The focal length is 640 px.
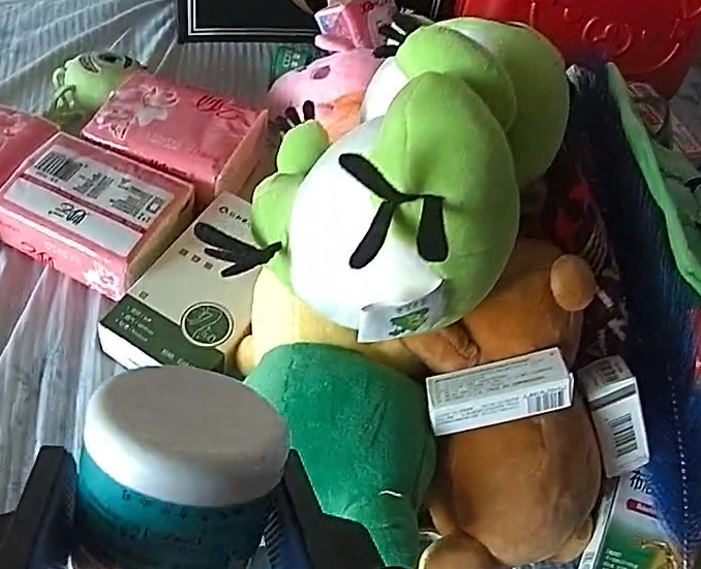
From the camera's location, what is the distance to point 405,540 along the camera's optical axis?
25.4cm

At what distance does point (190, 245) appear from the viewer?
1.285 ft

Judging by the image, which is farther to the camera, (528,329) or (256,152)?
(256,152)

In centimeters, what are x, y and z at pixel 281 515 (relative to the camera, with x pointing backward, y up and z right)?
(-9.9, -3.7, -1.0)

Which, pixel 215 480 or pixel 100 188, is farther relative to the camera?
pixel 100 188

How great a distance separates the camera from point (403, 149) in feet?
0.754

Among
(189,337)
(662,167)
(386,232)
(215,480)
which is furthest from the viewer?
(662,167)

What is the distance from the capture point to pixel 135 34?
0.574 metres

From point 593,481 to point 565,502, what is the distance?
3.4 centimetres

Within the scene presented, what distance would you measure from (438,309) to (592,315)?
0.426 ft

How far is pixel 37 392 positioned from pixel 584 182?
1.120 feet

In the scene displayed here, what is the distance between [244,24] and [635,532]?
0.530 m

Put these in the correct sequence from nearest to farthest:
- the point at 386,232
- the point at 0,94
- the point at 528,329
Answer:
the point at 386,232 < the point at 528,329 < the point at 0,94

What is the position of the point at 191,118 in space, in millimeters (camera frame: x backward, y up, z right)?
(-435, 120, -109)

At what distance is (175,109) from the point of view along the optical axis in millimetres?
437

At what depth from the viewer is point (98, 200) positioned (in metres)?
0.377

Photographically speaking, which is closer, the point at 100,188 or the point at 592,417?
the point at 592,417

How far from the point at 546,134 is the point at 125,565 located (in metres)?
0.296

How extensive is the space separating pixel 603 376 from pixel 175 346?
0.791ft

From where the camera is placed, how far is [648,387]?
335mm

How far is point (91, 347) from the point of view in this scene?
1.204ft

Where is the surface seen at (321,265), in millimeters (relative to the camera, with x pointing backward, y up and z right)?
(-252, 7, -12)

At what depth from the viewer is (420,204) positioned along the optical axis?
0.745 ft
